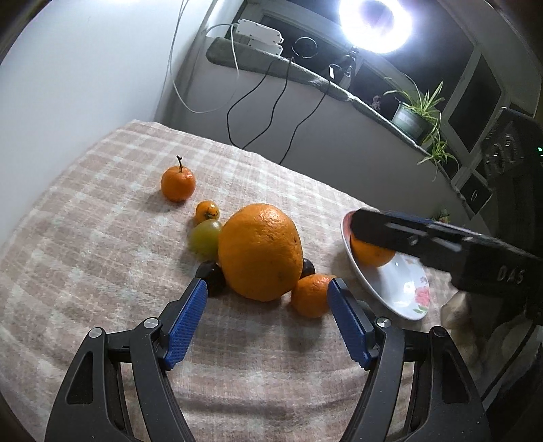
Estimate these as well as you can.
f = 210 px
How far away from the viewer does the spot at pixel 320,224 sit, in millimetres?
The depth is 280 millimetres.
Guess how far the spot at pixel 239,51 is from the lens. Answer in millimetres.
I'd estimate 401 millimetres.
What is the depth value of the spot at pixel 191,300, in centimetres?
Around 9.2 centimetres.
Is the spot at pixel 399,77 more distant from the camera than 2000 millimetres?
no
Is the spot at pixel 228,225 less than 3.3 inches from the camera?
no
